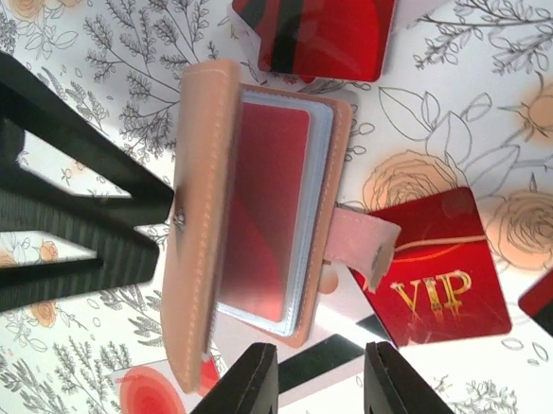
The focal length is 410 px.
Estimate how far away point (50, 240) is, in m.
0.255
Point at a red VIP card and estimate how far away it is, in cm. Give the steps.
Location: (437, 302)
Endpoints: (405, 204), (444, 340)
Size in the image = √((444 - 405)² + (340 - 204)²) = 141 px
Physical size ≈ 5.3 cm
Distance from the camera = focal length × physical size / size in the image = 410 × 5.3 / 141 = 15.4 cm
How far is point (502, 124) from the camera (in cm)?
13.3
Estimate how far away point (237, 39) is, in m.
0.175
